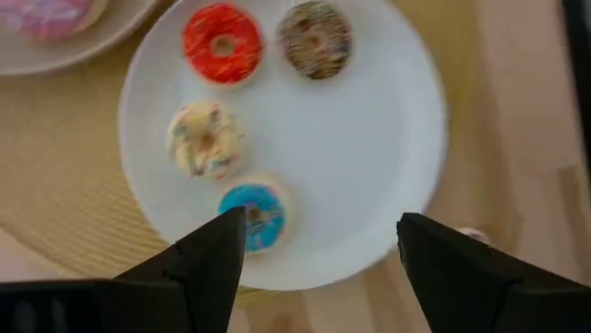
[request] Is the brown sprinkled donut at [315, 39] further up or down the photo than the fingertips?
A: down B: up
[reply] B
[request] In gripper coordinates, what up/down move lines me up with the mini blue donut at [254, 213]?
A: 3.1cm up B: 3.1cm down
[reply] B
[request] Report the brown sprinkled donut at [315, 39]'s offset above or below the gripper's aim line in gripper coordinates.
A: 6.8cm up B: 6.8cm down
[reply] A
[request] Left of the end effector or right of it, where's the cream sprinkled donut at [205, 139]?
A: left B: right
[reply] A
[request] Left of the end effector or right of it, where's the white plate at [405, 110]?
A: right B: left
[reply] A
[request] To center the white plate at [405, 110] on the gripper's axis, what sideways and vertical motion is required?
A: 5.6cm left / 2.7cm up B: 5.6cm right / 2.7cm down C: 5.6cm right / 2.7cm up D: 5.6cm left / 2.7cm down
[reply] C
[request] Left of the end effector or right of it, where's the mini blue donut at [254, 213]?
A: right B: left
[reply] B
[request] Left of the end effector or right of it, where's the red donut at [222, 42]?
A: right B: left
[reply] B
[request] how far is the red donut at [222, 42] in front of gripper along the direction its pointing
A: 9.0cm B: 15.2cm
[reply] A
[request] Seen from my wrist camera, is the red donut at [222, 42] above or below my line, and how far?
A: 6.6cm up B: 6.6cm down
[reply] A
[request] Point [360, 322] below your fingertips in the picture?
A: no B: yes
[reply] B
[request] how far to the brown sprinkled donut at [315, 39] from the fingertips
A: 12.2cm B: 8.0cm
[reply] A
